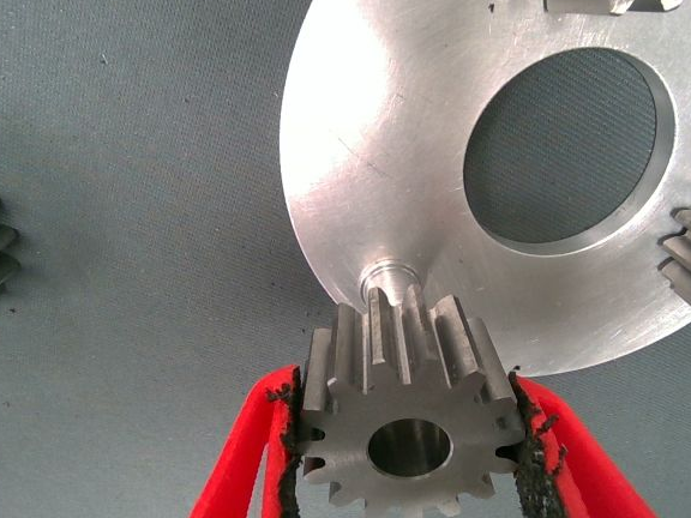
Behind the spot at pixel (320, 475), at a greater camera distance, sits the spot at pixel (475, 178), by 3.7 cm.
Comparing the short silver peg @ (386, 273) and the spot at pixel (223, 512), the smaller distance from the camera belongs to the spot at pixel (223, 512).
The distance of the spot at pixel (320, 475) from the short silver peg @ (386, 273) is about 5.6 cm.
The spot at pixel (412, 329) appears at a camera distance of 8.4 cm.
The range from the camera to the spot at pixel (594, 1) is 7.8 cm.
Between the spot at pixel (144, 137) and the spot at pixel (106, 384), the lens is nearest to the spot at pixel (144, 137).
